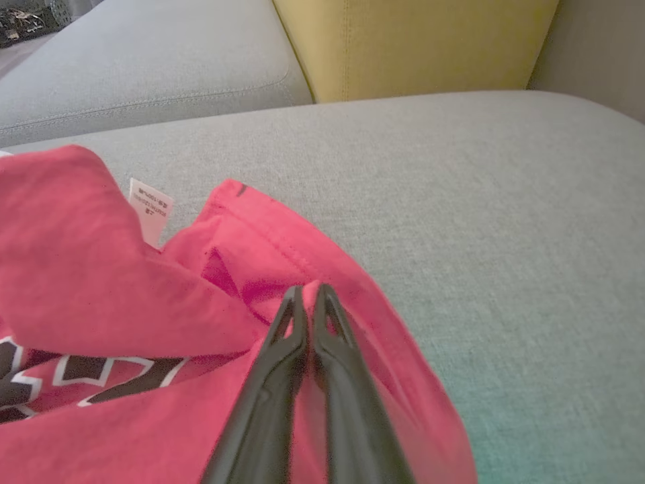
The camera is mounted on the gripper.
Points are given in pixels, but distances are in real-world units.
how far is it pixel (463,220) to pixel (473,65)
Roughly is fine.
It's about 15 inches.
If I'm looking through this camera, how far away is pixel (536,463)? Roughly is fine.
5 inches, roughly.
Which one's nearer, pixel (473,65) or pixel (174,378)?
The closer one is pixel (174,378).
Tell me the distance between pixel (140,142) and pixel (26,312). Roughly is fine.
That's roughly 9 inches.
